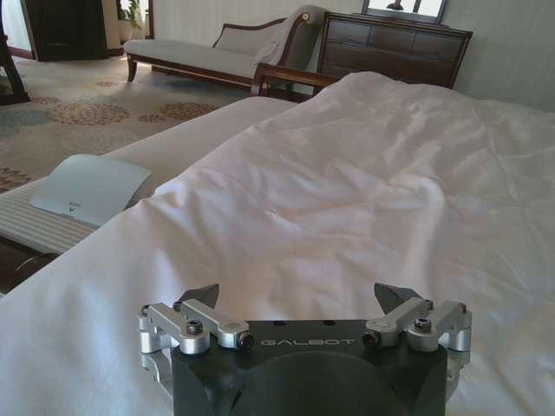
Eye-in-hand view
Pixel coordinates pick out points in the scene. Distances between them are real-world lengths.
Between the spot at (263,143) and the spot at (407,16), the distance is 320.9cm.
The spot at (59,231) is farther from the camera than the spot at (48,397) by 39.7cm.
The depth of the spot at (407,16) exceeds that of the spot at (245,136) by 248.1cm.
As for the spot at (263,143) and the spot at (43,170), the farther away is the spot at (43,170).
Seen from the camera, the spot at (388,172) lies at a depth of 58.9cm.
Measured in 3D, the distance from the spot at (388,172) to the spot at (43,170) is 176.9cm.
